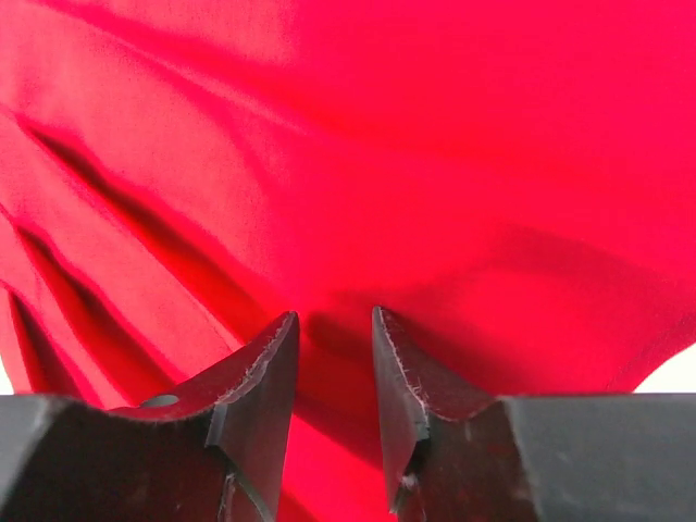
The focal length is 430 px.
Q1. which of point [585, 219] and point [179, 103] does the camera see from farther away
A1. point [179, 103]

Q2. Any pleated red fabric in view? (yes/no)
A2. yes

